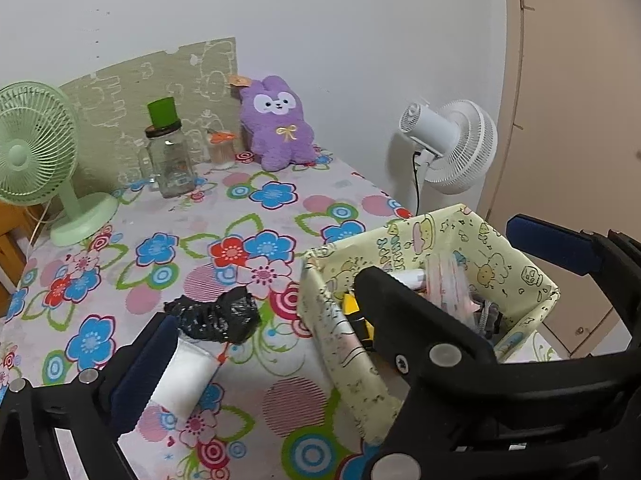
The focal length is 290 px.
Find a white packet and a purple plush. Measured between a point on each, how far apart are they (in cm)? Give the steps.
White packet: at (189, 376), depth ≈ 23.0 cm
Purple plush: at (281, 124), depth ≈ 55.5 cm
Difference across the image ≈ 35.9 cm
Depth difference = 55.5 - 23.0 = 32.5 cm
Straight-line distance = √(difference across the image² + depth difference²) = √(35.9² + 32.5²) = 48.4 cm
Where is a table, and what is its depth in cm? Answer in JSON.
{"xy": [240, 212], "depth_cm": 47.3}
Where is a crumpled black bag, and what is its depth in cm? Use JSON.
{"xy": [217, 317], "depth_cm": 27.7}
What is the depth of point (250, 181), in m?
0.55
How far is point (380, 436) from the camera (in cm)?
14.9
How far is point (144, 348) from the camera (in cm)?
8.5
